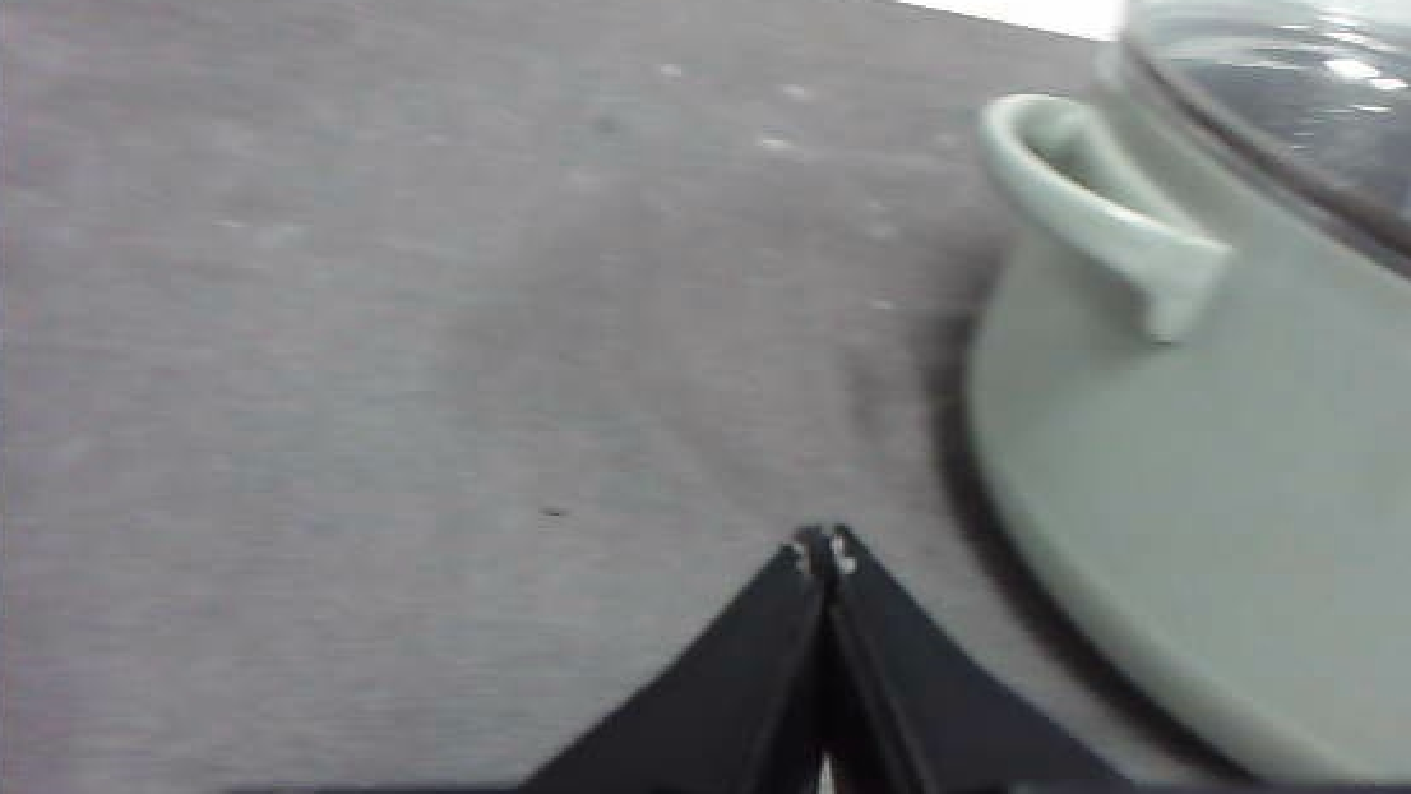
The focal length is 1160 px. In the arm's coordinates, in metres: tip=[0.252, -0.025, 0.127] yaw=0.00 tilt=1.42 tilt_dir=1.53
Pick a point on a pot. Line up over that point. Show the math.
Pot: at (1289, 486)
Going straight down, the gripper lands: below the picture
Offset right in the picture: about 0.105 m
Offset up in the picture: about 0.085 m
Picture right, in the arm's axes = (cos(yaw), sin(yaw)) = (cos(0.00), sin(0.00)) = (1.000, 0.000)
Picture up, in the arm's axes = (-sin(yaw), cos(yaw)) = (0.000, 1.000)
Move = offset right * picture right + offset up * picture up = 0.105 * (1.000, 0.000) + 0.085 * (0.000, 1.000) = (0.105, 0.085) m
Goal = tip + move = (0.252, -0.025) + (0.105, 0.085) = (0.357, 0.060) m
Distance to move = sqrt(0.105^2 + 0.085^2) = 0.135 m
Already lined up (within 0.02 m)? 0.135 >= 0.02, so no
